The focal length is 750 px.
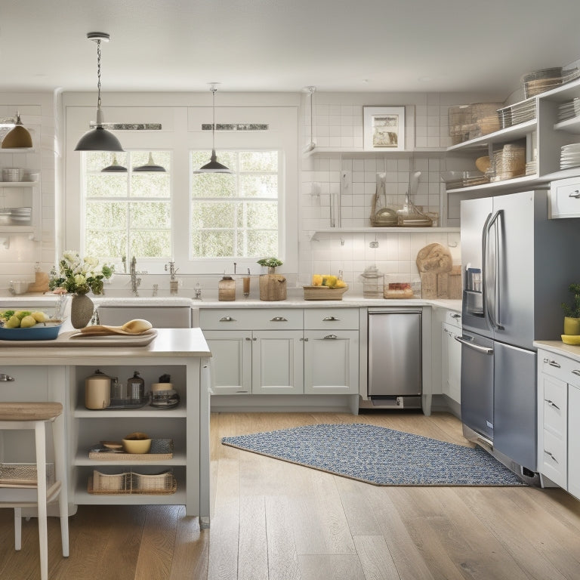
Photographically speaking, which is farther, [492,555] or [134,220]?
[134,220]

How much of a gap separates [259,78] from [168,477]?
3697 millimetres

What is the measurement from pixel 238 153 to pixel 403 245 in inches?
68.9

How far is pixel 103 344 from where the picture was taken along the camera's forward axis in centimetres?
378

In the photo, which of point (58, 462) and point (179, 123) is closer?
point (58, 462)

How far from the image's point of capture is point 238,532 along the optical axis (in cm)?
365

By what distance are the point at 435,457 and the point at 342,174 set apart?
289 cm

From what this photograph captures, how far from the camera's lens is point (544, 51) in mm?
5297

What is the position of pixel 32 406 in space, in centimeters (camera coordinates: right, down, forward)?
(-109, 49, 318)

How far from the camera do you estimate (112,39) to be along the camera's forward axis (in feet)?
16.4

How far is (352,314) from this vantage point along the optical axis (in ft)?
20.7

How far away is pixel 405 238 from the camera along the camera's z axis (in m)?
6.96

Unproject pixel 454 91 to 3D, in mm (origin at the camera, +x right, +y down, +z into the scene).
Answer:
(1468, -1779, 6742)

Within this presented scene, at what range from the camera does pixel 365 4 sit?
14.0 feet

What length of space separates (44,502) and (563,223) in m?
3.09

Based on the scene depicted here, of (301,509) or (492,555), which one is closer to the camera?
(492,555)

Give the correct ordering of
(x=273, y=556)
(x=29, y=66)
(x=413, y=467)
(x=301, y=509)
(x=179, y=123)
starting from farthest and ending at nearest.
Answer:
1. (x=179, y=123)
2. (x=29, y=66)
3. (x=413, y=467)
4. (x=301, y=509)
5. (x=273, y=556)

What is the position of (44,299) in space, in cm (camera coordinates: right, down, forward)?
(-200, 8, 616)

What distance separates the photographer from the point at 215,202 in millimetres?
6992

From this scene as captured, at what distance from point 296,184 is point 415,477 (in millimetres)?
3264

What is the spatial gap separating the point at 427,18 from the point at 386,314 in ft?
8.32

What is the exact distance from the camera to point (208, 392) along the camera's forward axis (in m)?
3.71

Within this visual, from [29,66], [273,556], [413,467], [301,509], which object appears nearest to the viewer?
[273,556]
